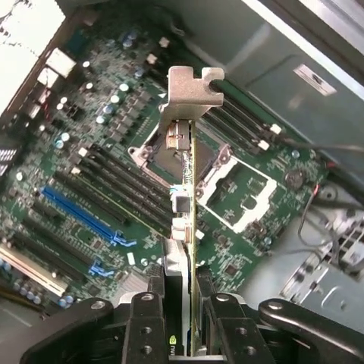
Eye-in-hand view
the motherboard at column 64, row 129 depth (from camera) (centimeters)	31
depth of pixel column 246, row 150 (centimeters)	33
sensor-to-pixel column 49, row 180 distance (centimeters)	31
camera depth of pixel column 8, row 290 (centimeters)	31
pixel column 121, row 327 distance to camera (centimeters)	9
